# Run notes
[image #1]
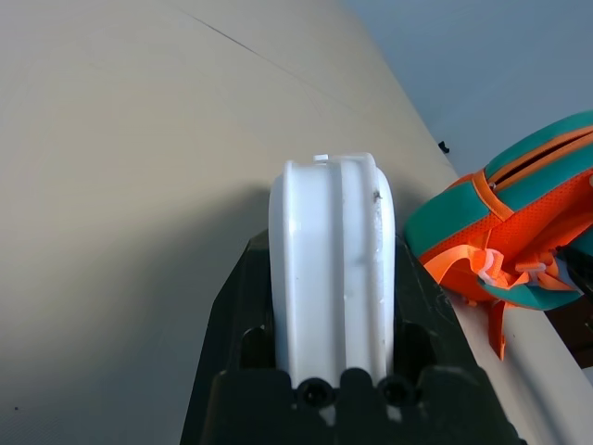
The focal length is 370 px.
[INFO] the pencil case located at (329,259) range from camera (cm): 8
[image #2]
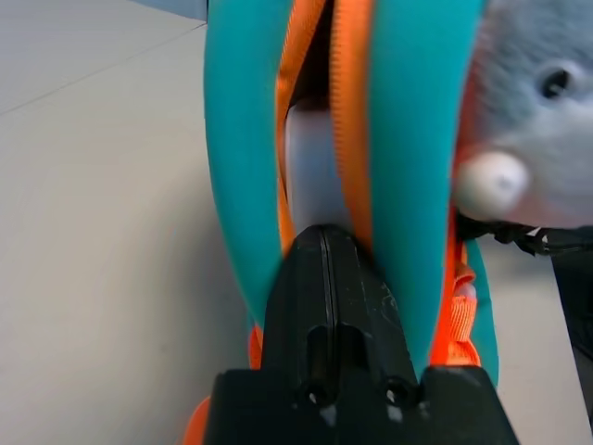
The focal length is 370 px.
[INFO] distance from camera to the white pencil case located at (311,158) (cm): 11
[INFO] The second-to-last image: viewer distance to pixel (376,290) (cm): 8
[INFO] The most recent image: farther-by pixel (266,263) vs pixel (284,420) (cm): 4
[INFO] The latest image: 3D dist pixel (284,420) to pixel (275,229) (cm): 5
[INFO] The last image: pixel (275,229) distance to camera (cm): 10
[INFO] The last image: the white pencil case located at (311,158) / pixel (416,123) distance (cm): 3
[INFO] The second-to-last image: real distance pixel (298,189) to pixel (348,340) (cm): 4
